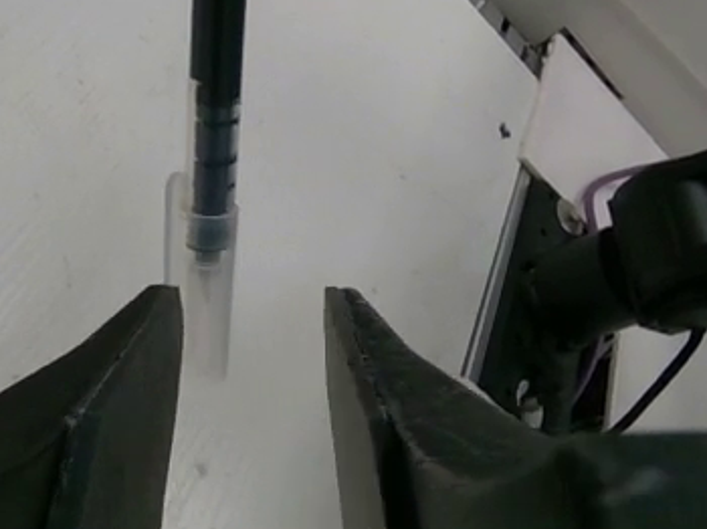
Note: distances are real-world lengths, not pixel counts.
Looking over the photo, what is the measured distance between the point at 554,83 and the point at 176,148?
405 millimetres

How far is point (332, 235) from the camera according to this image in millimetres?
428

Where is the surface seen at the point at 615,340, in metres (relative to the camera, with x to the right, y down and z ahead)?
(0.184, 0.053, 0.583)

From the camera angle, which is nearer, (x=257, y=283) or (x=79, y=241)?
(x=79, y=241)

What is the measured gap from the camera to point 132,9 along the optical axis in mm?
384

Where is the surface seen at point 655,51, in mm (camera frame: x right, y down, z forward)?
(269, -191, 722)

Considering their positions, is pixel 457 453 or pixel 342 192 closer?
pixel 457 453

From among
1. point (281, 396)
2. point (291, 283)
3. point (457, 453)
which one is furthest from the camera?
point (291, 283)

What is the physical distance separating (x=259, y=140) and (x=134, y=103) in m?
0.075

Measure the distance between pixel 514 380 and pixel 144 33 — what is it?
0.947 feet

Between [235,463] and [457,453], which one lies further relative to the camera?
[235,463]

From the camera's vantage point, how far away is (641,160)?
73.4 cm

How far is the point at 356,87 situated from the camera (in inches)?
19.36

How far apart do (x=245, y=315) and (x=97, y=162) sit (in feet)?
0.319

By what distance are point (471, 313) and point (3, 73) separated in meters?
0.298

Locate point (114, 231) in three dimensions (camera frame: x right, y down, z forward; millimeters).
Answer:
(-104, -14, 334)

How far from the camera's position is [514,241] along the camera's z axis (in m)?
0.540

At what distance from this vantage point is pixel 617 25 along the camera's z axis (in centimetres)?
71.4

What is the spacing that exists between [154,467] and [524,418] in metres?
0.380

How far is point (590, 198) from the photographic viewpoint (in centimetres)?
63.2

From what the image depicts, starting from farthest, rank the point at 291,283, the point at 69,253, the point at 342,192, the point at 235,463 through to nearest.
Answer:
the point at 342,192, the point at 291,283, the point at 235,463, the point at 69,253

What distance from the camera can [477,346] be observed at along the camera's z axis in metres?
0.479

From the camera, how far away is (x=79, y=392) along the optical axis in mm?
90
